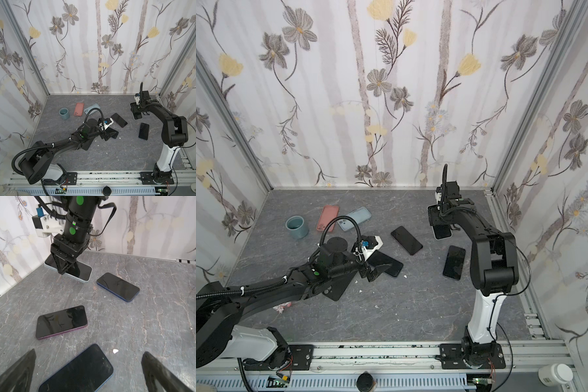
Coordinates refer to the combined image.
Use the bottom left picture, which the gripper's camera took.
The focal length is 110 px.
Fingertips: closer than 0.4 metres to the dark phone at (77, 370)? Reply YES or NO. YES.
